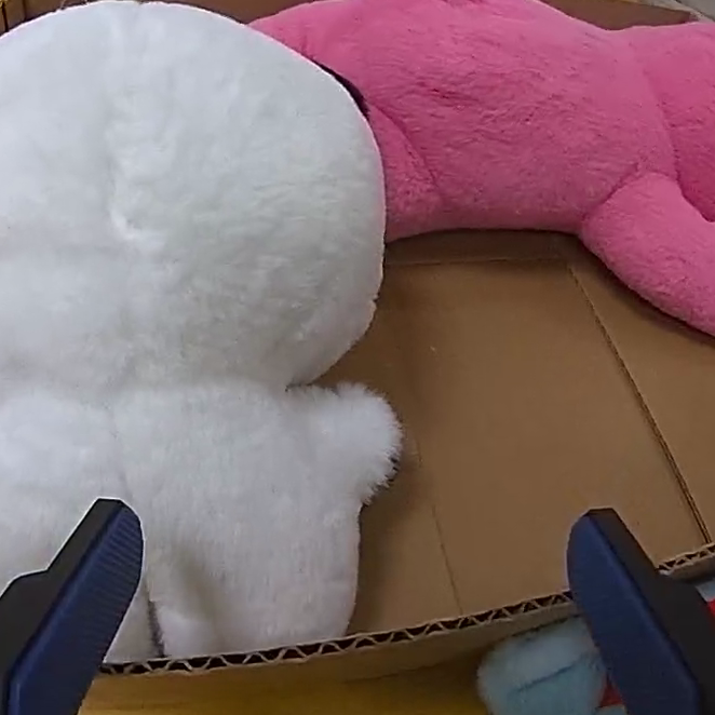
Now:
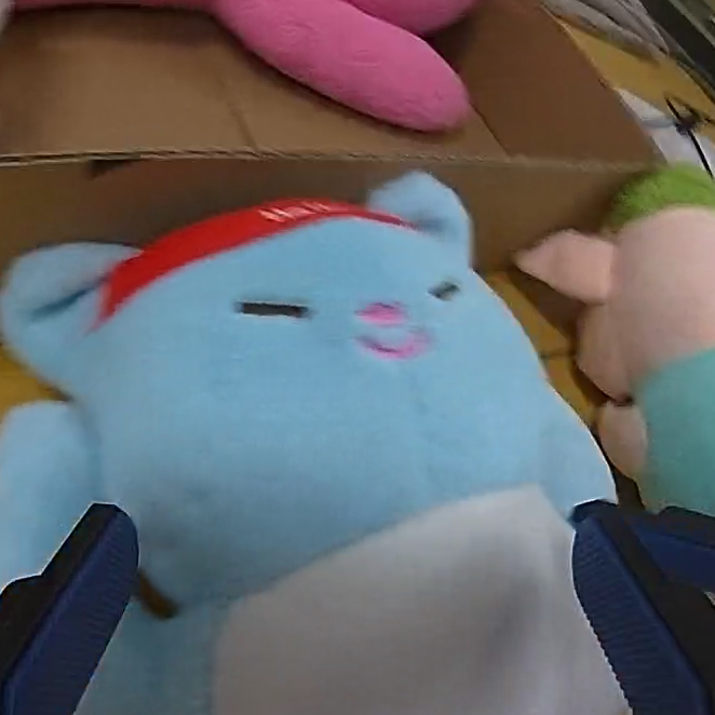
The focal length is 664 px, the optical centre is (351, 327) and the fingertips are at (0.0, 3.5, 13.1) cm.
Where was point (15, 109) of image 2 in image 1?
[398, 378]
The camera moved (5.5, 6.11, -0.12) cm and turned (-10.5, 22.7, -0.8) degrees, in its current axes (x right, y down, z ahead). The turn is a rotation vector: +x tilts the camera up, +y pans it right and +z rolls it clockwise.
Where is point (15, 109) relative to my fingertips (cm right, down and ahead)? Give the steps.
Match in image 1: (398, 378)
Lens distortion: too large to triangulate
Estimated depth ≈ 22.4 cm
Right of the camera ≈ -13.1 cm
Down from the camera ≈ -8.5 cm
From the fingertips = (right, down, depth) - fingertips = (-13.1, -8.5, 22.4) - (0.0, 3.5, 13.1) = (-13.1, -12.0, 9.3) cm
Would the fingertips close on that exact spot? no
